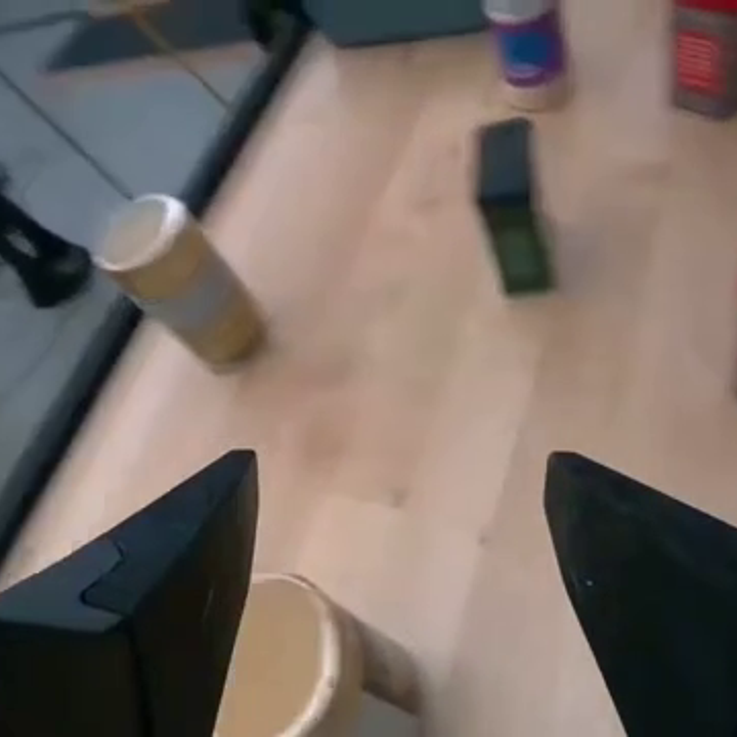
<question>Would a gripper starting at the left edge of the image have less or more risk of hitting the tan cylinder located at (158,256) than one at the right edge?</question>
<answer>more</answer>
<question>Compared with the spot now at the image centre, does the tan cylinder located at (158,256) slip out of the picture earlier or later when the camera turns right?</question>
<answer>earlier</answer>
